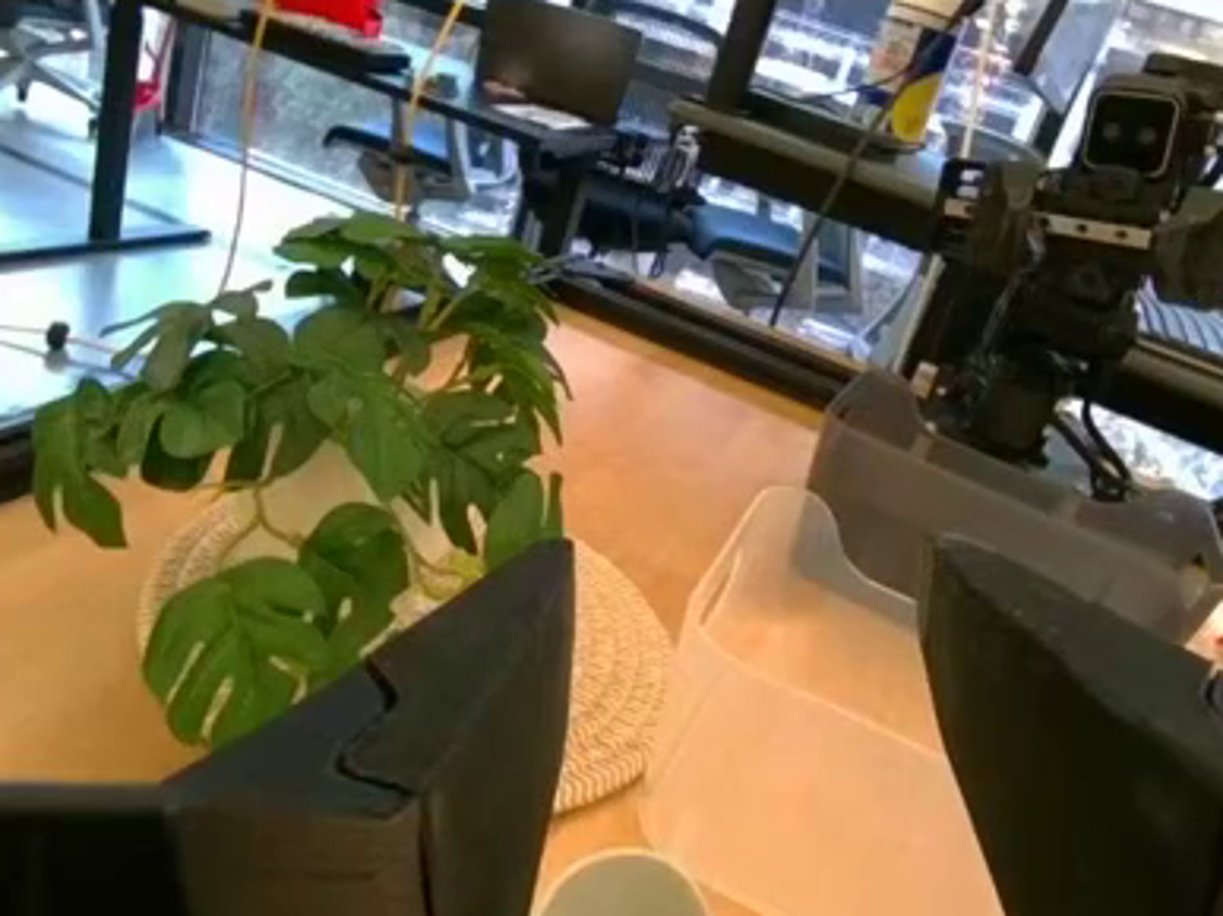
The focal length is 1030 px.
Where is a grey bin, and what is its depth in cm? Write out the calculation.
Position in the image: (914, 488)
Endpoints: (817, 453), (1210, 611)
Size in pixels = √((1210 − 817)² + (611 − 453)²) = 424 px
Physical size ≈ 18.7 cm
Distance from the camera = focal length × physical size / size in pixels = 1030 × 18.7 / 424 = 45.4 cm
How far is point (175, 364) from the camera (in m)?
0.311
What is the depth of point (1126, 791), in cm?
6.6
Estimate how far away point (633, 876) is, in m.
0.213
